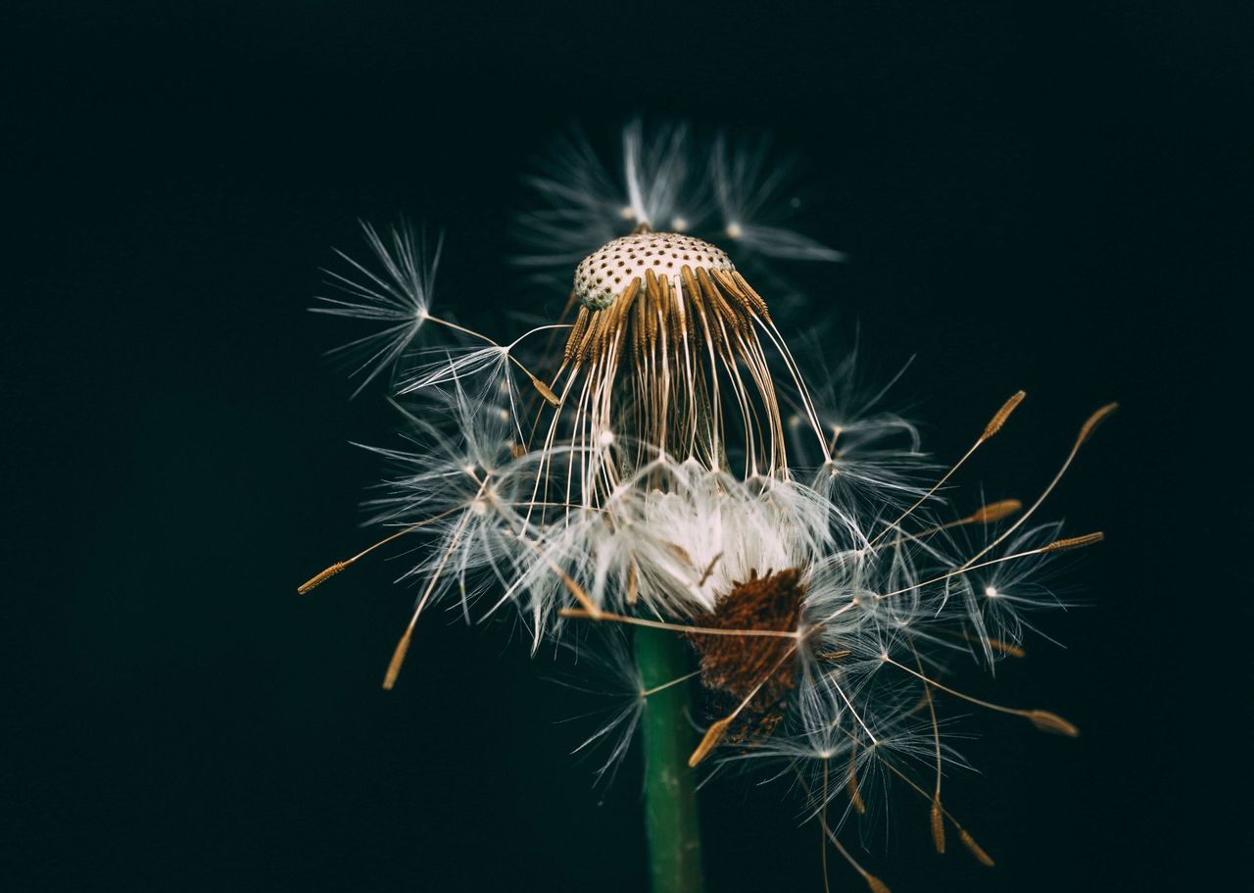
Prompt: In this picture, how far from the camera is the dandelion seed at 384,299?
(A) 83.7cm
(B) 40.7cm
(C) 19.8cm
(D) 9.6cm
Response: D

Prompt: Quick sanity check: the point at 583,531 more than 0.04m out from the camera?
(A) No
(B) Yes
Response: B

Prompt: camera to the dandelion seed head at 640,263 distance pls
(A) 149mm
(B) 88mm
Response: B

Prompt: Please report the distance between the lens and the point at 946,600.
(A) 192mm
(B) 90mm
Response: B

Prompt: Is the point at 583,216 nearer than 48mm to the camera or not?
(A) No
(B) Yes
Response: A

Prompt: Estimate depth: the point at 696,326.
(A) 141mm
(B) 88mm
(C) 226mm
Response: B

